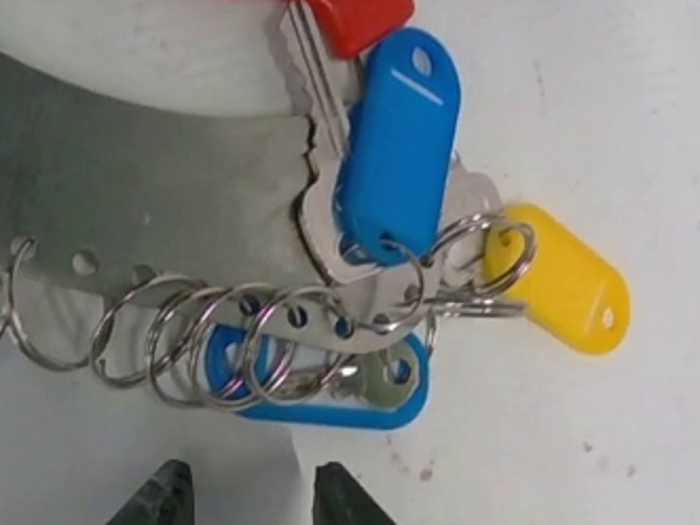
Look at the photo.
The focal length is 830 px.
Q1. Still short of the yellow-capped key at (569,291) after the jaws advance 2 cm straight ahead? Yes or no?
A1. Yes

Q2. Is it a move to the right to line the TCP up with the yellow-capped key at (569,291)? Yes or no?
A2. Yes

